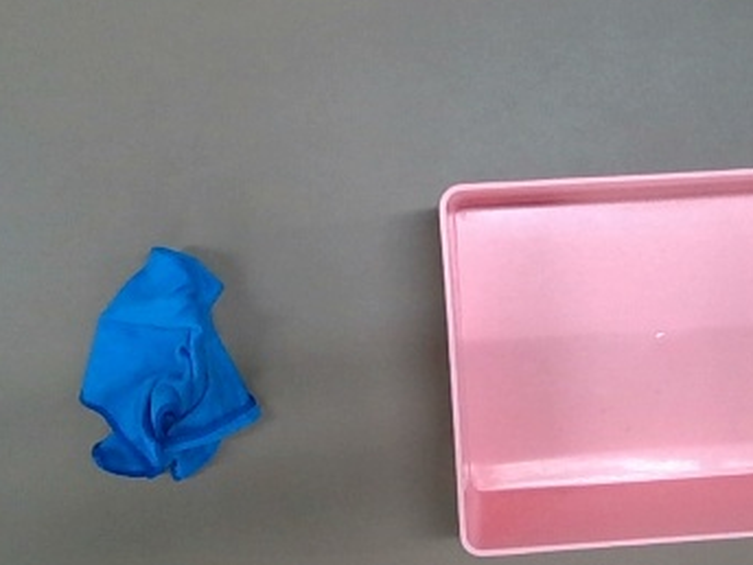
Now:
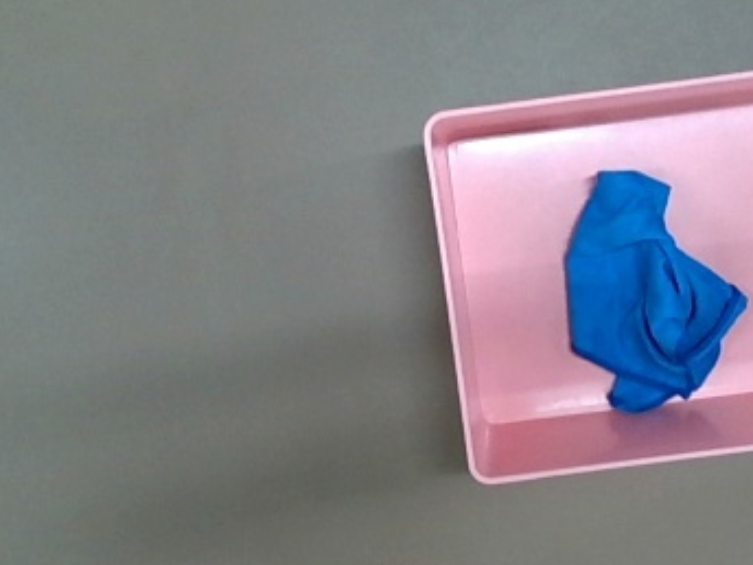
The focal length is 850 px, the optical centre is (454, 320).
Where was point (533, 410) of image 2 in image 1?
[524, 481]
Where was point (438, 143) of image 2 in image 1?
[450, 211]
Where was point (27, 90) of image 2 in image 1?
[38, 126]
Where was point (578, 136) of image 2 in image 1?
[586, 213]
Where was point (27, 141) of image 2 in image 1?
[33, 176]
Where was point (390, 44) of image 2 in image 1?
[407, 110]
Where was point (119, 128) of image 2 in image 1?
[128, 170]
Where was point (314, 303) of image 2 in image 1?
[310, 359]
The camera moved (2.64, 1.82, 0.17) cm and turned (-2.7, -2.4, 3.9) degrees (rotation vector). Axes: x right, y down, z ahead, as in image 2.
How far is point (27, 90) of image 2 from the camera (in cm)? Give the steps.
Match in image 1: (38, 126)
Lens distortion: small
Corrected for the turn = (38, 126) rotated by (2.7, 2.4, -3.9) degrees = (64, 115)
Disparity in x = 64 - 27 = 37 px
Pixels from centre = 64 - 454 = -390 px
Depth = (focal length * move right - pixels from centre * move ahead) / disparity = (850 * 2.64 - (-390) * 0.17) / 37 = (2244 - (-66.3)) / 37 = 2310.3 / 37 = 62.4 cm
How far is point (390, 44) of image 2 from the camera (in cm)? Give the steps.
Match in image 1: (407, 110)
Lens distortion: small
Corrected for the turn = (407, 110) rotated by (2.7, 2.4, -3.9) degrees = (427, 70)
Disparity in x = 427 - 390 = 37 px
Pixels from centre = 427 - 454 = -27 px
Depth = (focal length * move right - pixels from centre * move ahead) / disparity = (850 * 2.64 - (-27) * 0.17) / 37 = (2244 - (-4.59)) / 37 = 2248.59 / 37 = 60.8 cm
